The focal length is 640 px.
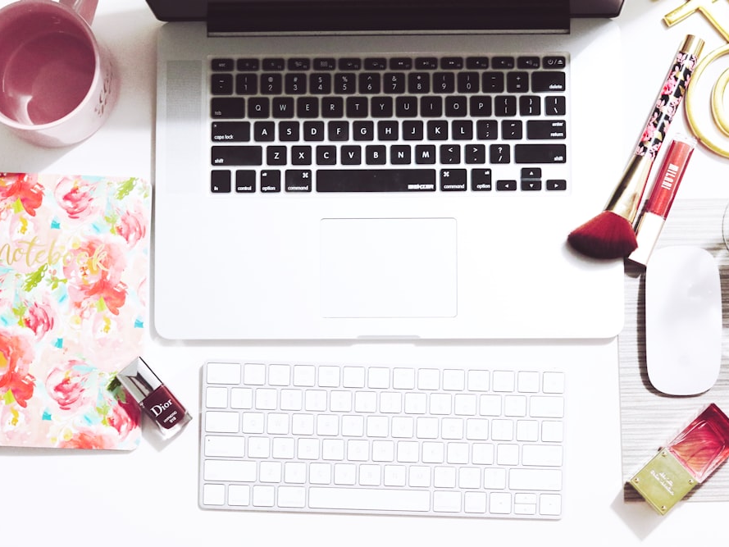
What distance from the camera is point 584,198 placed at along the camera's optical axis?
0.61 m

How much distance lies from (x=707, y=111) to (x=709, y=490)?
1.20 ft

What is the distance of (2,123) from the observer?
598mm

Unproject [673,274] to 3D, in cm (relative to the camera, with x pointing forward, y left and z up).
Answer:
(61, -30, 0)

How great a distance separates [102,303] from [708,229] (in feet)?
1.95

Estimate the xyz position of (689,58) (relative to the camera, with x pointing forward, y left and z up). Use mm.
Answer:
(618, -315, 209)

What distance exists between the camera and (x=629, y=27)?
2.05 ft

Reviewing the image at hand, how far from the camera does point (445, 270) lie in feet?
2.01

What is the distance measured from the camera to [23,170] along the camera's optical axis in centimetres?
64

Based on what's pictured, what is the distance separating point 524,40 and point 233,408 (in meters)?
0.45

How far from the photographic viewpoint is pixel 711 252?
0.62 m

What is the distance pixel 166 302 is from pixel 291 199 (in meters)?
0.15

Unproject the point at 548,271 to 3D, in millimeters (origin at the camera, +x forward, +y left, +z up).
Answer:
(607, -174, 2)

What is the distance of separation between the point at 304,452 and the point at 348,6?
16.6 inches

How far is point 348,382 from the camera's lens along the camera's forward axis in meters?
0.62

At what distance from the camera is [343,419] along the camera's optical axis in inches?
24.3

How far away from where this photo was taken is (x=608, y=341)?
62cm

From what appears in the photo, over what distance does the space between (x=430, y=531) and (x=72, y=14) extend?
58cm
